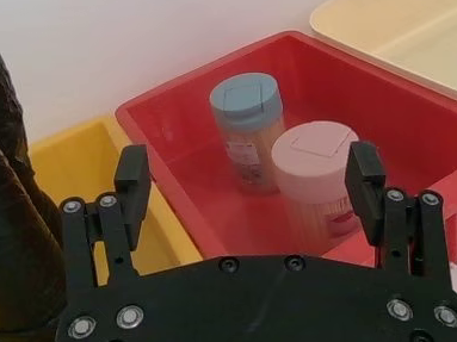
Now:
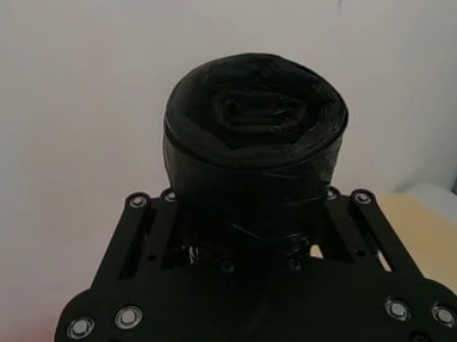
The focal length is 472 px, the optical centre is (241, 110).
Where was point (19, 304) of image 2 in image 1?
[160, 31]
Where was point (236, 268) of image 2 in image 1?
on the gripper
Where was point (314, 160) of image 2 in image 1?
on the gripper
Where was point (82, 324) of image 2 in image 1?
on the gripper
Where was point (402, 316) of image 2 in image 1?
on the gripper
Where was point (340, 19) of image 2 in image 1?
out of view
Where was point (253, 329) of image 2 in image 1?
on the gripper
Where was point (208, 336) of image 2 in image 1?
on the gripper
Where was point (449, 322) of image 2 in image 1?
on the gripper
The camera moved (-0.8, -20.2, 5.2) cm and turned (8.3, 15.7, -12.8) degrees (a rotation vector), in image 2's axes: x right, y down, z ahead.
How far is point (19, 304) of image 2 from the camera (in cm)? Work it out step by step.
In image 1: (160, 31)
Lens distortion: small
Without the rotation = (160, 31) rotated by (-8.3, -15.7, 12.8) degrees = (34, 64)
Shift in y = 64 - 304 = -240 px
Pixels from centre = 64 - 110 = -46 px
Depth = (focal length * move down - pixels from centre * move ahead) / shift = (472 * (-20.2) - (-46) * 5.2) / (-240) = (-9534.4 - (-239.2)) / (-240) = -9295.2 / (-240) = 38.7 cm
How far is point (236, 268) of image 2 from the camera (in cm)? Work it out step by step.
In image 1: it moves with the camera, so can't triangulate
Estimated depth ≈ 12.1 cm
